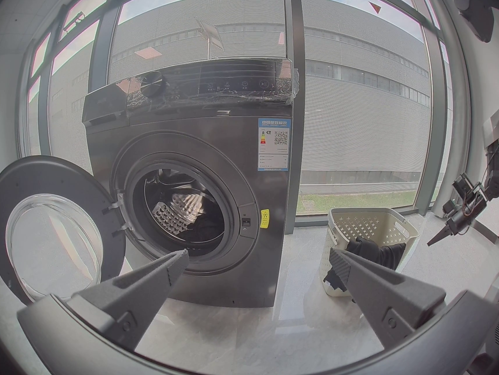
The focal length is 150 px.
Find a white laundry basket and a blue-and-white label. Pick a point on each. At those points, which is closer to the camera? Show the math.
White laundry basket: at (382, 226), depth ≈ 62.1 cm
Blue-and-white label: at (274, 131), depth ≈ 30.0 cm
Compare the depths: 30.0 < 62.1
Closer: blue-and-white label
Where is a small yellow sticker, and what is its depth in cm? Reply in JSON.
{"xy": [264, 223], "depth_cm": 36.5}
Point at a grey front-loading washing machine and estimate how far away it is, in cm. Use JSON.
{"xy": [189, 144], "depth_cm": 31.0}
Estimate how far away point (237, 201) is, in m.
0.36
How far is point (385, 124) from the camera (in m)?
0.90
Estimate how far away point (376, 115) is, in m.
0.88
